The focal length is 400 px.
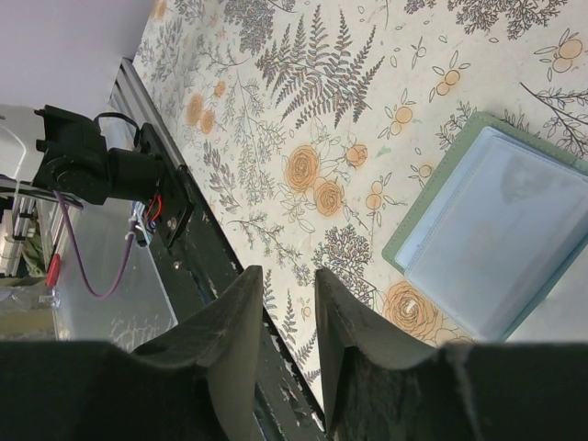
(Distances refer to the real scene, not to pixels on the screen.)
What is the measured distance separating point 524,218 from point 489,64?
3.70 inches

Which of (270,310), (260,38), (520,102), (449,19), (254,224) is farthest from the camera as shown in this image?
(260,38)

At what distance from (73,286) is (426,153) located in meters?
0.772

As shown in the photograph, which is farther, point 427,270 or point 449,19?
point 449,19

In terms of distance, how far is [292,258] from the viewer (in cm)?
33.0

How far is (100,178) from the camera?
1.448ft

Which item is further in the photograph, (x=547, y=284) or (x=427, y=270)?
(x=427, y=270)

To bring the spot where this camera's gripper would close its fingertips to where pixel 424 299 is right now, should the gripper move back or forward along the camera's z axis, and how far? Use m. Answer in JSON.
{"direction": "forward", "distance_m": 0.093}

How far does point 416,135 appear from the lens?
0.257m

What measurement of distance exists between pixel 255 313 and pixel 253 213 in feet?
0.857

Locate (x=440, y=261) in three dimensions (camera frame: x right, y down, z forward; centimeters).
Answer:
(8.1, 2.3, 21.9)

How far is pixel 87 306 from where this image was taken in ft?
2.310

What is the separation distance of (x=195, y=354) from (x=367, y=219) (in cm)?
22.4

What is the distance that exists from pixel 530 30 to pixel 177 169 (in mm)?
389

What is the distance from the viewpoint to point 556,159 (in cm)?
19.5

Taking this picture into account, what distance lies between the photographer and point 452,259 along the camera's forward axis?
0.705 feet

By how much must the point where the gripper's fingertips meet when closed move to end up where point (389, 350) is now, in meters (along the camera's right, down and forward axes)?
(0.019, 0.003, -0.078)

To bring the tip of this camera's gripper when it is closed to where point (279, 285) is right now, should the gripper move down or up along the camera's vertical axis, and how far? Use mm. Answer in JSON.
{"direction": "down", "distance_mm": 35}

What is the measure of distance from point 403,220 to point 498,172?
0.213 ft

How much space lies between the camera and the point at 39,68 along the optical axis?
64.1 cm

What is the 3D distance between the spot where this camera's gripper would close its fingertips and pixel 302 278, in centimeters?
17.2

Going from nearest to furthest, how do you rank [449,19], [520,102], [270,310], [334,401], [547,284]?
[334,401]
[547,284]
[520,102]
[449,19]
[270,310]

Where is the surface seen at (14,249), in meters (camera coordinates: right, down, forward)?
(-0.900, 0.093, 1.257)

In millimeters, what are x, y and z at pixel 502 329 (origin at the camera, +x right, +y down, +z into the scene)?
(104, 55, 198)

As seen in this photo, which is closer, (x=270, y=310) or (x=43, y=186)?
(x=270, y=310)

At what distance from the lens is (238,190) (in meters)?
0.396

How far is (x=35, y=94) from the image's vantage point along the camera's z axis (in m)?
0.663
